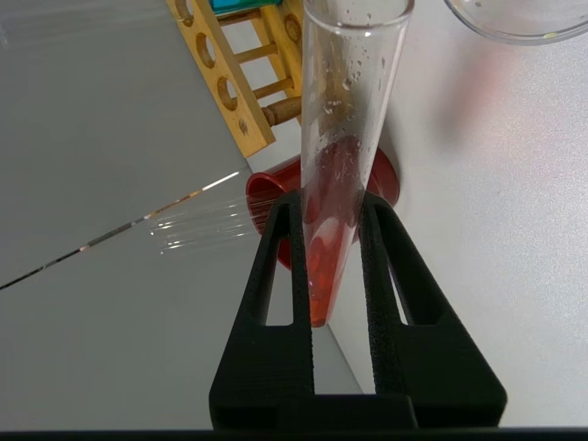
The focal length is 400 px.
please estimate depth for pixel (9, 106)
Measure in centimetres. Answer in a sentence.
Relative to the camera, pixel (9, 106) sits at a depth of 37 cm.

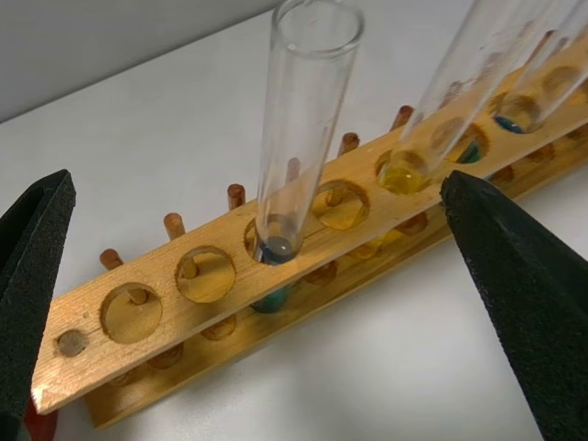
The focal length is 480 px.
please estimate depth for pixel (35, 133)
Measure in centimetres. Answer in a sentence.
Relative to the camera, pixel (35, 133) sits at a depth of 30 cm.

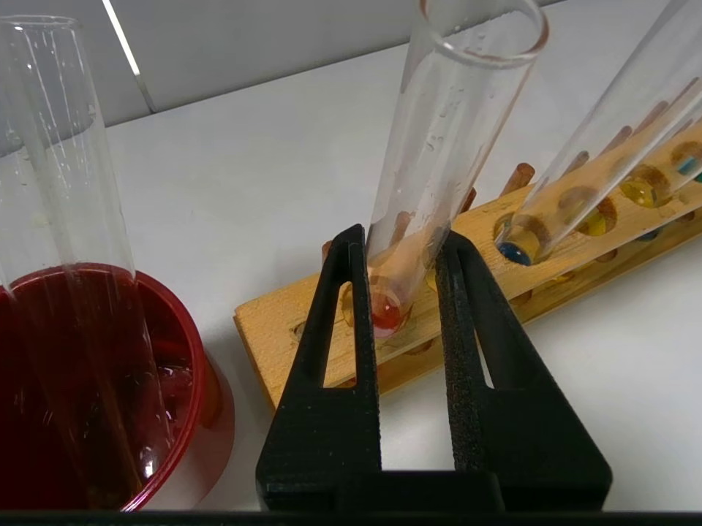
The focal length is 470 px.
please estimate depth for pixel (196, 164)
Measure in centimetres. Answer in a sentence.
Relative to the camera, pixel (196, 164) sits at a depth of 28 cm.

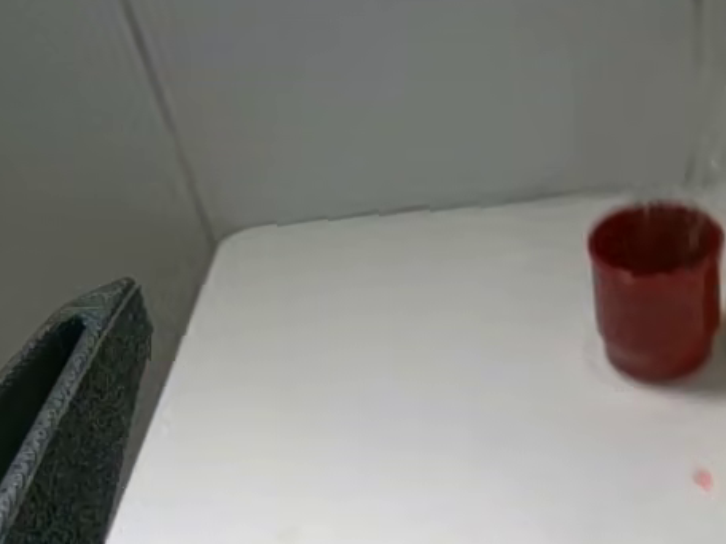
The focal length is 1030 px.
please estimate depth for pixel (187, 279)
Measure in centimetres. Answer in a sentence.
Relative to the camera, pixel (187, 279) sits at a depth of 94 cm.

